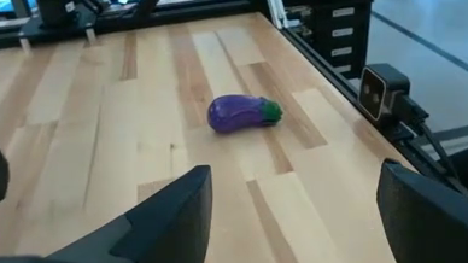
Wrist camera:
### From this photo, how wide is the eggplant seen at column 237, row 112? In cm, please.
3.2 centimetres

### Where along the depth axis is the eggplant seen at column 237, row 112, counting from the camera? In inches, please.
15.7 inches

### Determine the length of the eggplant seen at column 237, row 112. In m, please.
0.074 metres

